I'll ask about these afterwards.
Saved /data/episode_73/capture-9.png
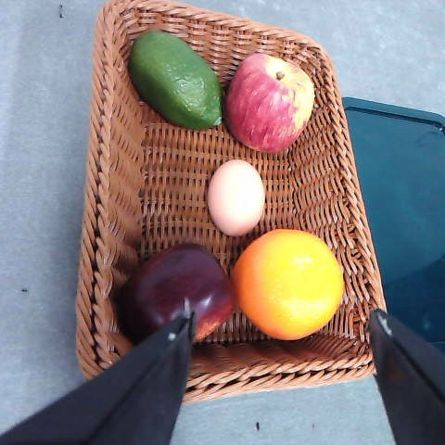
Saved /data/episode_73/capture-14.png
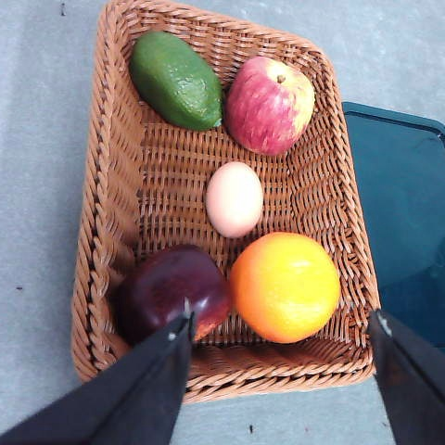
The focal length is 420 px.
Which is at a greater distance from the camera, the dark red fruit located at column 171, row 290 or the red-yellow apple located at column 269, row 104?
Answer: red-yellow apple
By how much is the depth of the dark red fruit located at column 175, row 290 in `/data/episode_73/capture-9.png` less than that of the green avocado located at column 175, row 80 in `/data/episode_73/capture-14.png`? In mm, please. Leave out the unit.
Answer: 73
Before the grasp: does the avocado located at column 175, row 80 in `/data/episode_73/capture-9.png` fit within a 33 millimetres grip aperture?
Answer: No.
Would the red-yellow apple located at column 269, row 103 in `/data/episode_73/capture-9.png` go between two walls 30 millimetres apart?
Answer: No.
